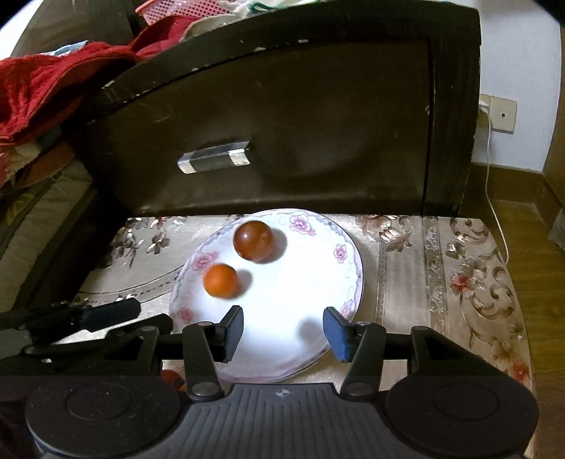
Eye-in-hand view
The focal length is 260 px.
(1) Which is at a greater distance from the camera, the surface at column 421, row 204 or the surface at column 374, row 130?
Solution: surface at column 421, row 204
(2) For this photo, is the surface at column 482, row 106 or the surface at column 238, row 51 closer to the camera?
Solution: surface at column 238, row 51
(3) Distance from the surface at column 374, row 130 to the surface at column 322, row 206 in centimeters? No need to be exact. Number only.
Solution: 11
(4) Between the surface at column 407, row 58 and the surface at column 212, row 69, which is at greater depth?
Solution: surface at column 212, row 69
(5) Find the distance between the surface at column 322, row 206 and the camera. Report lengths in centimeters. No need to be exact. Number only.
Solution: 30
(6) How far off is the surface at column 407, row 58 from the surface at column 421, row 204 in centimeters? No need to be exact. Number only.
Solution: 16
